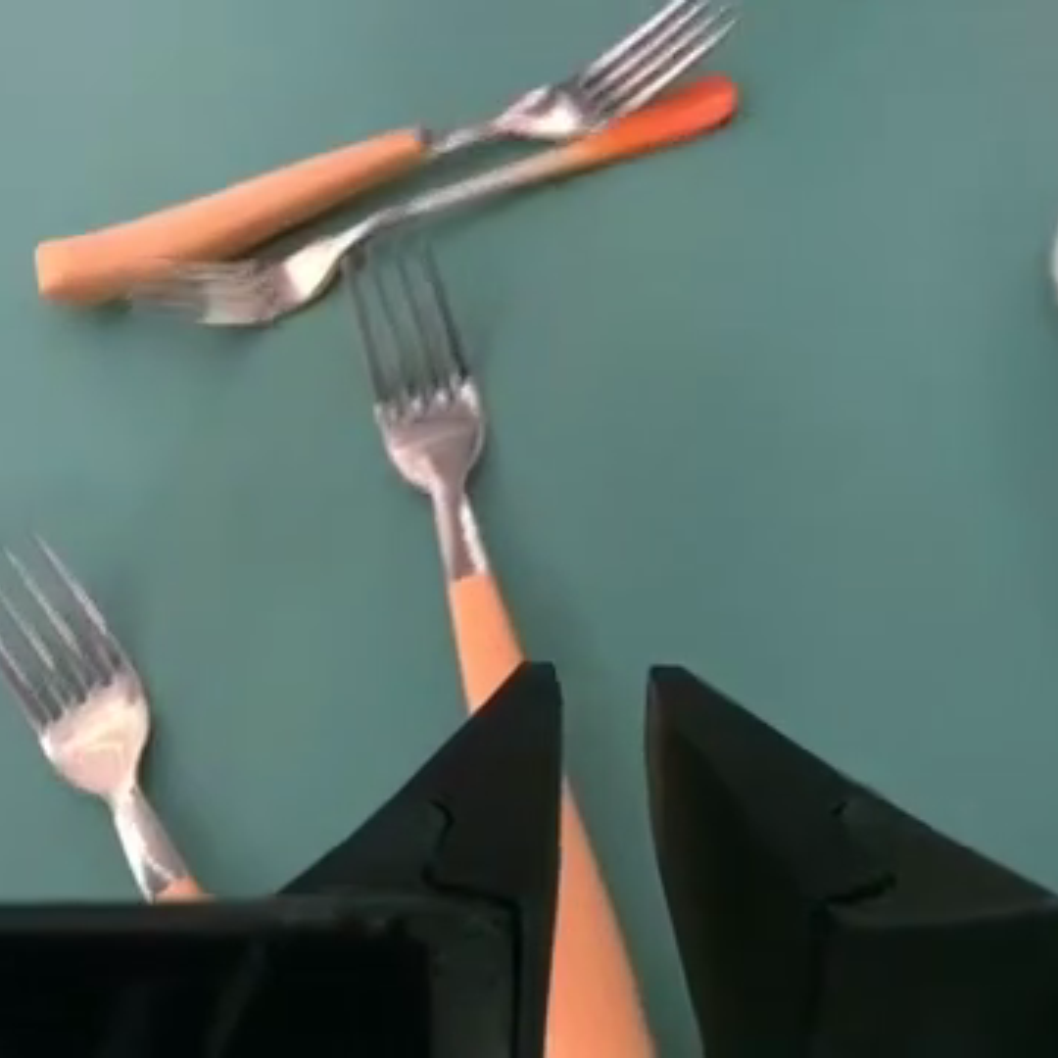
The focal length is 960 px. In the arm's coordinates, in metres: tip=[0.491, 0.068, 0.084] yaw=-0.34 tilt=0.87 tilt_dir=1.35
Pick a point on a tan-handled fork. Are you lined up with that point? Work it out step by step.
Tan-handled fork: at (218, 224)
Going straight down, the gripper lands at: (632, 850)
Error right in the image ≈ -0.101 m
Error up in the image ≈ 0.162 m
Image right, in the arm's axes = (cos(yaw), sin(yaw)) = (cos(-0.34), sin(-0.34)) = (0.943, -0.333)
Image up, in the arm's axes = (-sin(yaw), cos(yaw)) = (0.333, 0.943)
Move = error right × image right + error up × image up = -0.101 × (0.943, -0.333) + 0.162 × (0.333, 0.943) = (-0.041, 0.186) m
Target = tip + move = (0.491, 0.068) + (-0.041, 0.186) = (0.450, 0.254) m
Distance to move = √((-0.041)² + 0.186²) = 0.190 m
Lined up (within 0.02 m)? 0.190 ≥ 0.02, so no
